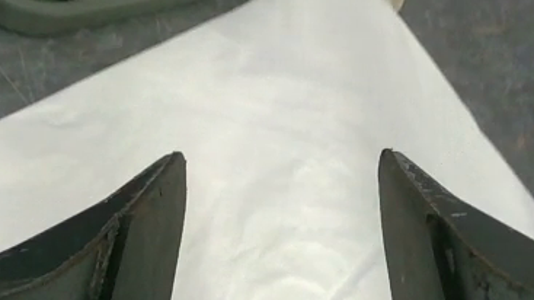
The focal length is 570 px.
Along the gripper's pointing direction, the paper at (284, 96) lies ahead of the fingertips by 270 millimeters.
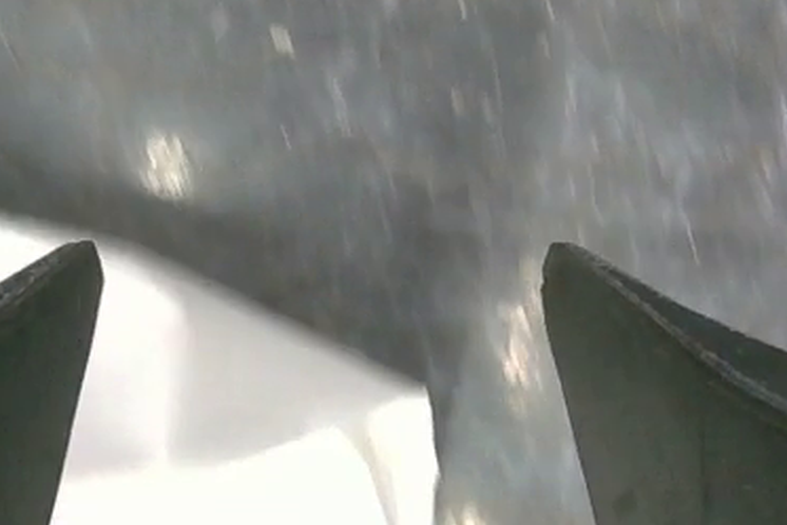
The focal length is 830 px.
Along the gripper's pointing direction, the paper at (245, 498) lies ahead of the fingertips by 13 millimeters.
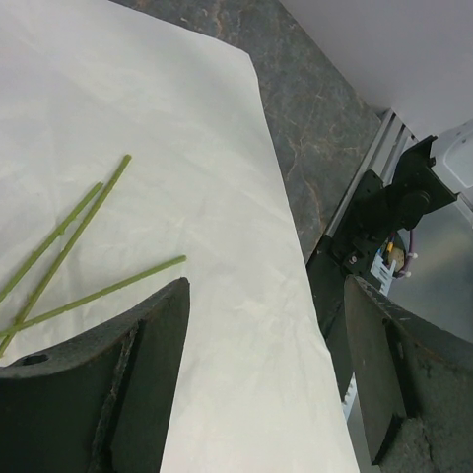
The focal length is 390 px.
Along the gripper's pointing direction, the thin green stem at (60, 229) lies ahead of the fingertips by 128 millimeters.
